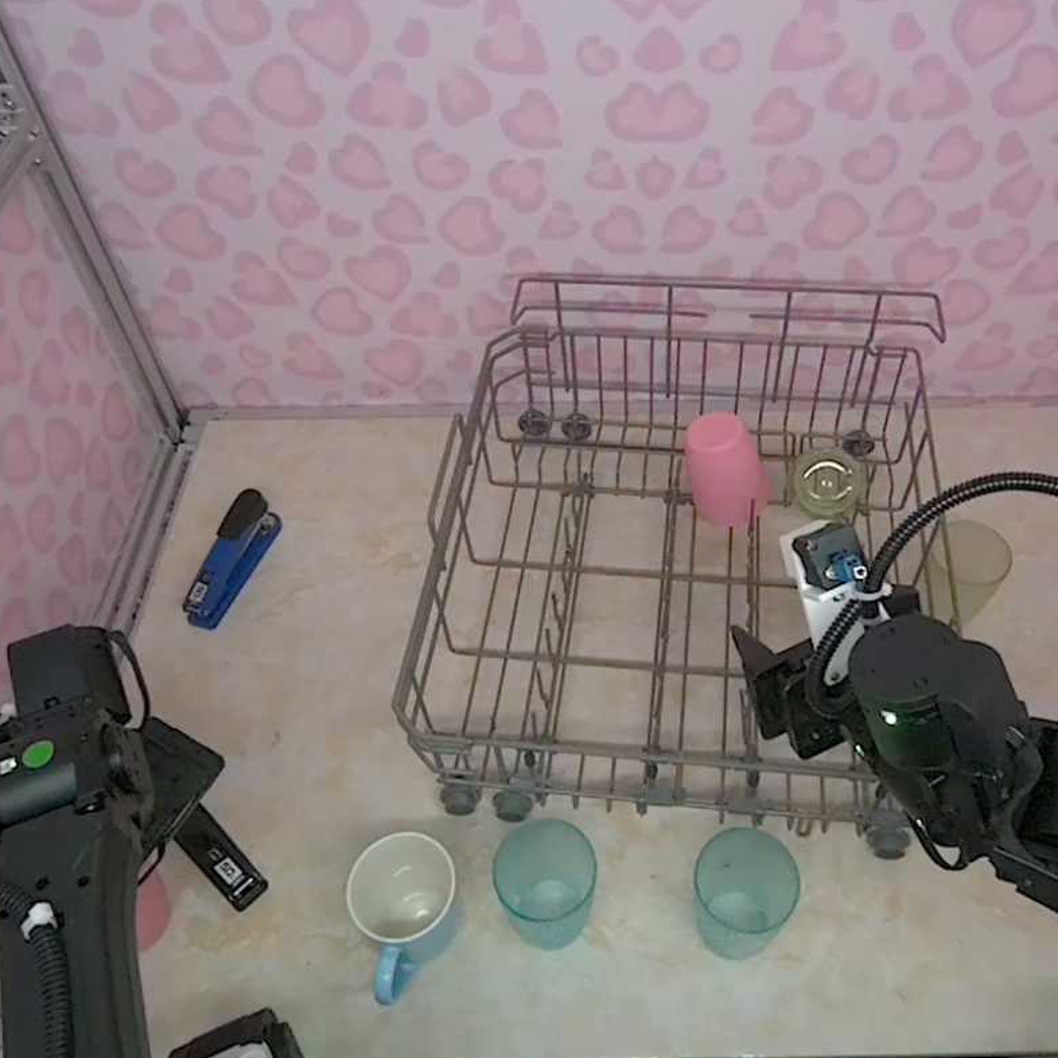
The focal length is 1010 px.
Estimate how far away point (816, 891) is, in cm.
86.6
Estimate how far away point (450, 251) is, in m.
1.095
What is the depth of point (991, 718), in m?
0.475
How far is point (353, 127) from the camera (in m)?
0.984
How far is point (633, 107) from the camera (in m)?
0.976
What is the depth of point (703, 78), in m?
0.958
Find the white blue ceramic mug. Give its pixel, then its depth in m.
(400, 891), 0.850 m
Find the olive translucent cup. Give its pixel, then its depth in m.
(979, 552), 0.984 m
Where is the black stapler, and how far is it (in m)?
(229, 870), 0.843 m
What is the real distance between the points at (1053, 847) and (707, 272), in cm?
76.5
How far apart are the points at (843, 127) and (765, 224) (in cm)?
12.8
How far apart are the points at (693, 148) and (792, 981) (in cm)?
77.0
